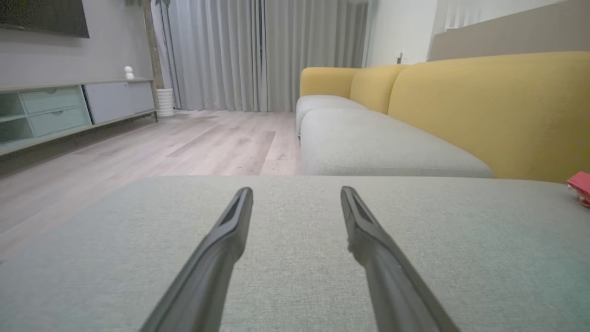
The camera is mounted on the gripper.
**As seen in the photo, which lies farther from the camera: the point at [253, 273] or the point at [108, 144]?**
point at [108, 144]

**Need depth of the point at [262, 121] from the camera. Use metres.**
2.97

**Find the depth of the point at [179, 154]. Use metres.**
1.67

**Where along the depth axis is the point at [223, 54], counting from the camera, in metres?**
3.39

**Say the depth of the point at [263, 52]. Use metres.**
3.39

**Please compute the straight-line distance between the point at [108, 144] and the point at [253, 273]. Use metres.**
2.28

